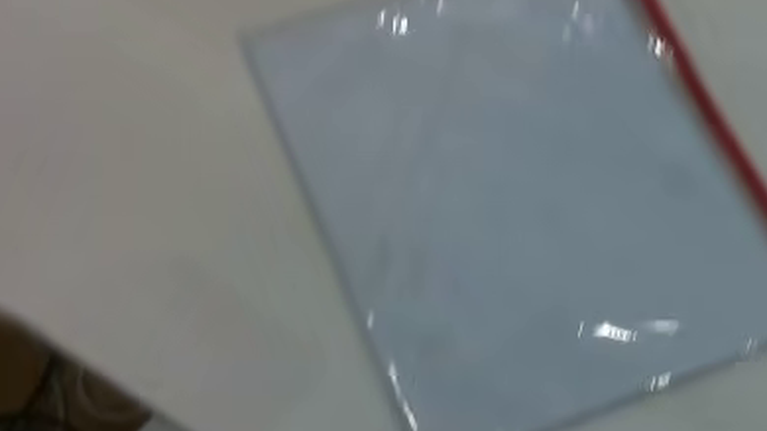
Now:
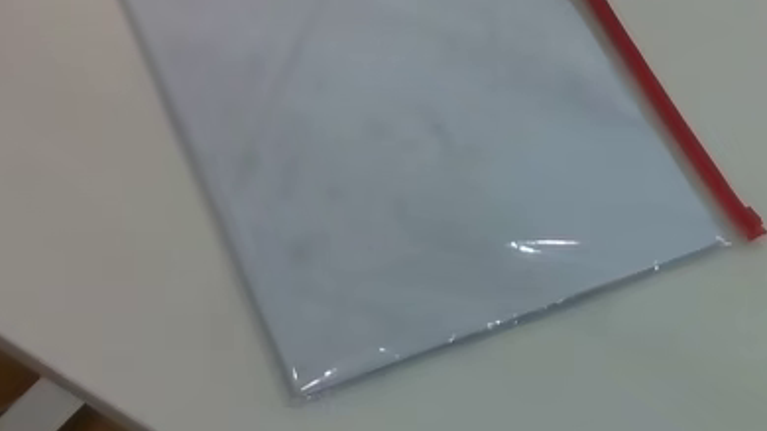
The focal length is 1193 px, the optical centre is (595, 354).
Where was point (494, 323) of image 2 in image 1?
[598, 406]
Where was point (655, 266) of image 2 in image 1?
[748, 347]
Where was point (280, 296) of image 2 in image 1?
[410, 381]
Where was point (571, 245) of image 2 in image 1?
[665, 326]
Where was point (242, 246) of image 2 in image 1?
[376, 335]
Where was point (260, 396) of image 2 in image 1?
out of view
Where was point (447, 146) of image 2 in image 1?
[556, 233]
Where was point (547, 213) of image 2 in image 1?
[648, 297]
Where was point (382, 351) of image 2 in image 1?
out of view
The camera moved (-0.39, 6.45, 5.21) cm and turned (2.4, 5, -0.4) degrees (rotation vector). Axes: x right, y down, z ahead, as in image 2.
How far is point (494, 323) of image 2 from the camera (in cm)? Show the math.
In image 1: (598, 406)
Lens distortion: small
Without the rotation = (598, 406) rotated by (-2.4, -5, 0.4) degrees = (493, 456)
Disparity in y = 456 - 323 = 133 px
Pixels from centre = 456 - 354 = 102 px
Depth = (focal length * move down - pixels from centre * move ahead) / disparity = (1193 * 6.45 - 102 * 5.21) / 133 = (7694.85 - 531.42) / 133 = 7163.43 / 133 = 53.9 cm
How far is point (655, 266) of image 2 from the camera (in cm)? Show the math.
In image 1: (748, 347)
Lens distortion: small
Without the rotation = (748, 347) rotated by (-2.4, -5, 0.4) degrees = (643, 398)
Disparity in y = 398 - 266 = 132 px
Pixels from centre = 398 - 354 = 44 px
Depth = (focal length * move down - pixels from centre * move ahead) / disparity = (1193 * 6.45 - 44 * 5.21) / 132 = (7694.85 - 229.24) / 132 = 7465.61 / 132 = 56.6 cm
